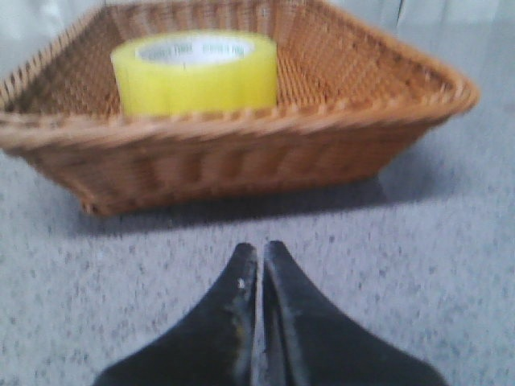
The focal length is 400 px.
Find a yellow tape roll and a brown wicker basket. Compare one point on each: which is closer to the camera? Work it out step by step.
Yellow tape roll: pixel (195, 71), depth ~ 22.2 cm
Brown wicker basket: pixel (242, 153), depth ~ 18.2 cm
Compare the depths: 18.2 < 22.2
Closer: brown wicker basket
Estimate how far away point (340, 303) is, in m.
0.165
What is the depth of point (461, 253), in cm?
18.8
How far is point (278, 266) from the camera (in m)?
0.095
